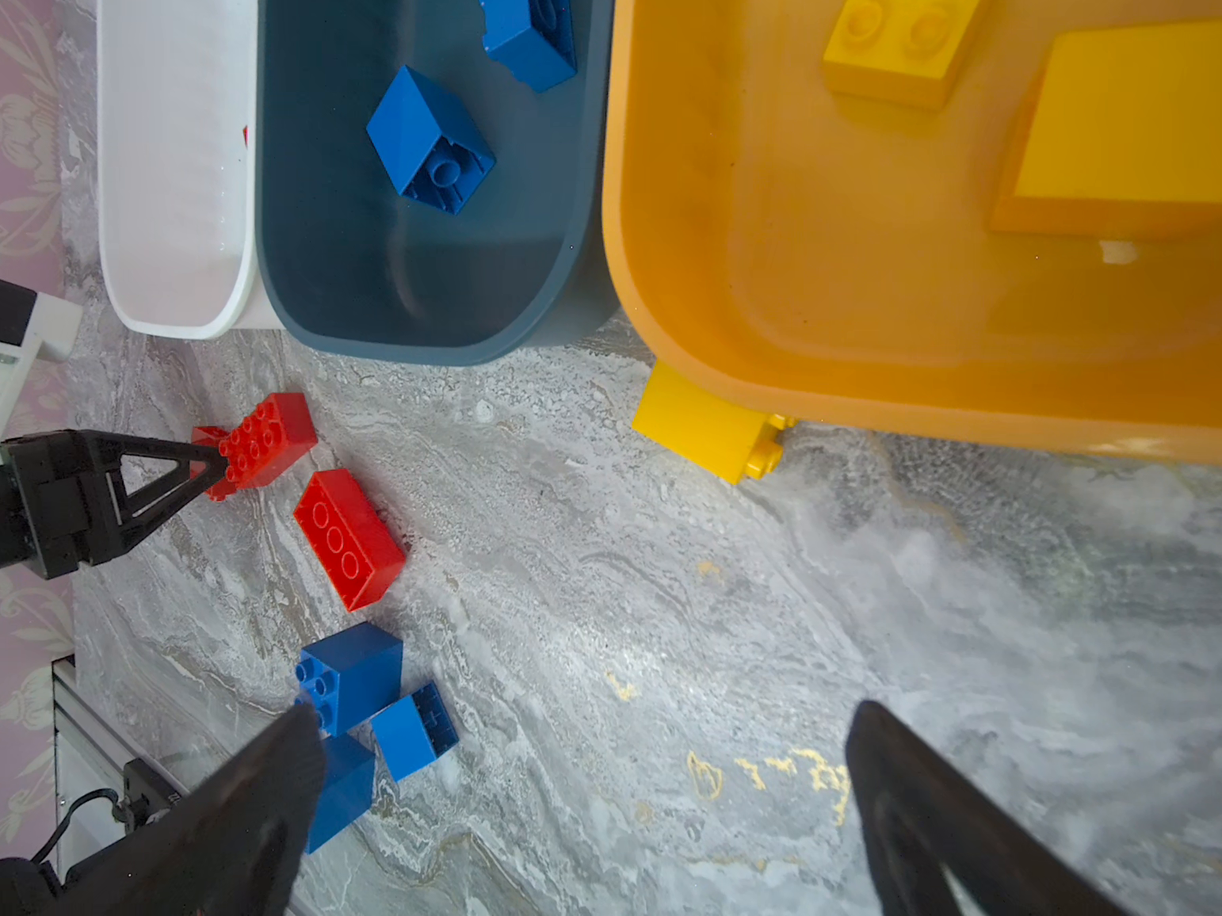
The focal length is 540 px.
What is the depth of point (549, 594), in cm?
23.5
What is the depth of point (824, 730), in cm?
17.9
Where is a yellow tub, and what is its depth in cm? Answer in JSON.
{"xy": [815, 276], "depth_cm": 17.0}
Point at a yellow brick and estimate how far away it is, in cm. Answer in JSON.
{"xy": [910, 13], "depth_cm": 13.8}
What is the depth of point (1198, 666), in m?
0.133
